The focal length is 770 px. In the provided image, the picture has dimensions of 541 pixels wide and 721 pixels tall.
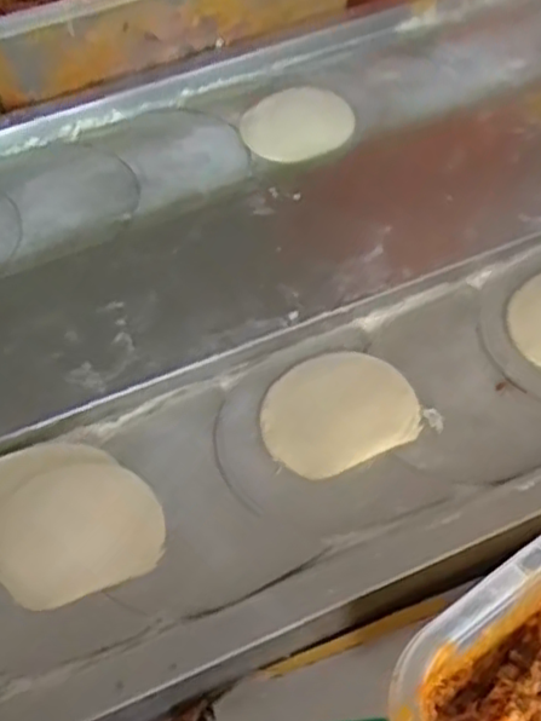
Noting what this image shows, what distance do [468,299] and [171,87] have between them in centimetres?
34.7

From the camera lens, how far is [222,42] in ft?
2.404

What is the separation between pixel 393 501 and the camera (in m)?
0.467

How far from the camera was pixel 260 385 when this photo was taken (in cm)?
52.1

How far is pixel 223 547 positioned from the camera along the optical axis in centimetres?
45.5

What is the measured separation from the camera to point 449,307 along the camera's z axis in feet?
1.804

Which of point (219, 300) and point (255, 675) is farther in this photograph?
point (219, 300)

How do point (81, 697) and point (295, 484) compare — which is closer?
point (81, 697)

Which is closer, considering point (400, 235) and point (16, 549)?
point (16, 549)

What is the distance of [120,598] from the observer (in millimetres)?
442

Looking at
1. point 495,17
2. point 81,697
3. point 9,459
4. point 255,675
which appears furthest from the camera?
point 495,17

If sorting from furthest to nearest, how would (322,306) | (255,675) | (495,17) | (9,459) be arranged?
(495,17) → (322,306) → (9,459) → (255,675)

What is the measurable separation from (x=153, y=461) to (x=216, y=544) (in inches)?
2.80

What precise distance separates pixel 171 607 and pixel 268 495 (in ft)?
0.291

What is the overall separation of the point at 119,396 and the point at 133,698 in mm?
193

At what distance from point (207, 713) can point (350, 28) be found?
632 millimetres

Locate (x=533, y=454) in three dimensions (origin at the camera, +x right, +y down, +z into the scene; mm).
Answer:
(166, 60, 485)

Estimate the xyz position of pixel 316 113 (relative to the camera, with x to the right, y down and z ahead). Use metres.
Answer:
(0.040, -0.213, 0.676)

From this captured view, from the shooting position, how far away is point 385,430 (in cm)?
49.4

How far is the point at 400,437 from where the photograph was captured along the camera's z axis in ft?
1.615

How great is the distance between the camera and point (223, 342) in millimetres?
530

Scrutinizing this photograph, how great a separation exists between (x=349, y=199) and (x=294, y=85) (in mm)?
176

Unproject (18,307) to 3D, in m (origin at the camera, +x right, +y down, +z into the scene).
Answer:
(-0.179, -0.037, 0.549)
